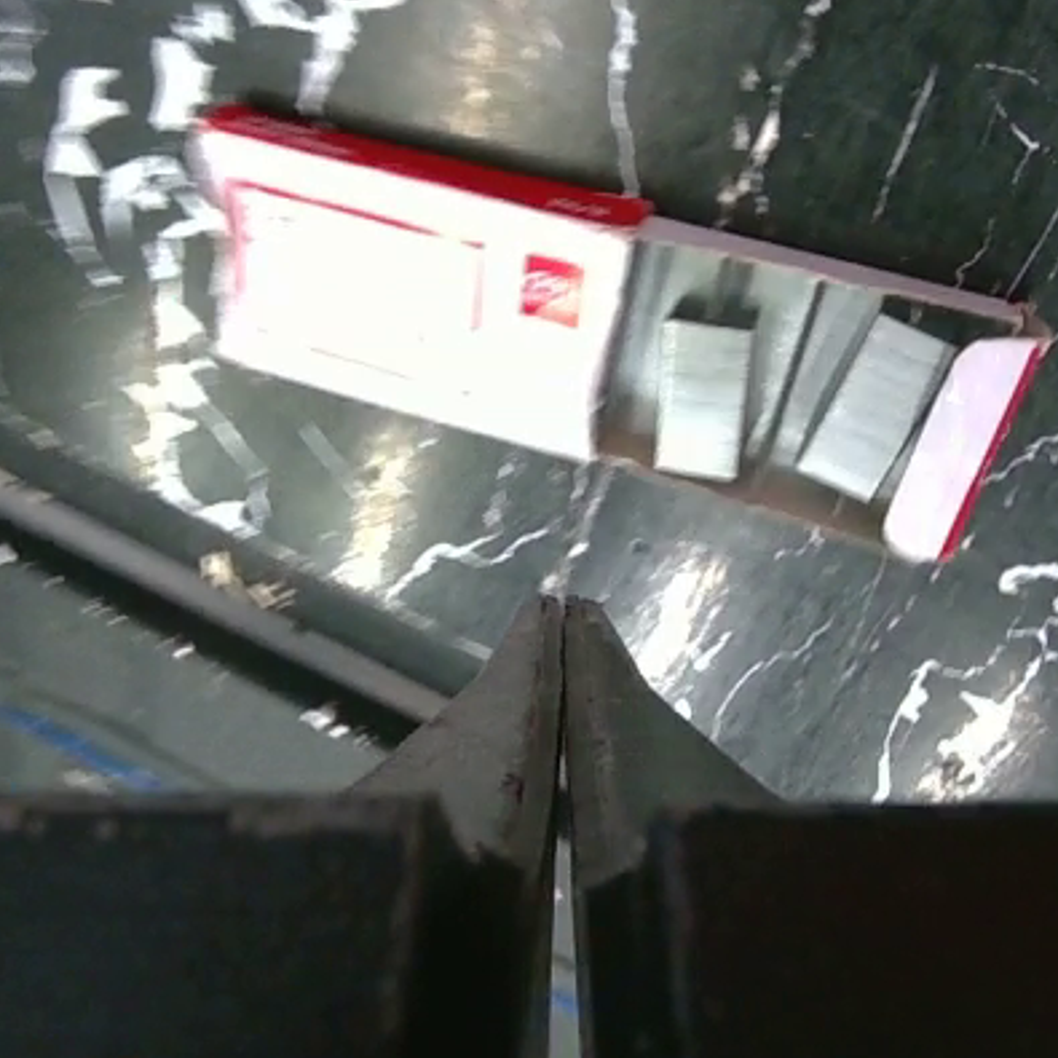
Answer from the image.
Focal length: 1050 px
What's the end-to-end length of the box? Use cm.

11.8

How wide should I open the fingers to get around the box? Use cm.

4.1

Tell me how far into the scene the box sits, measured from the camera. Use cm.

15.3

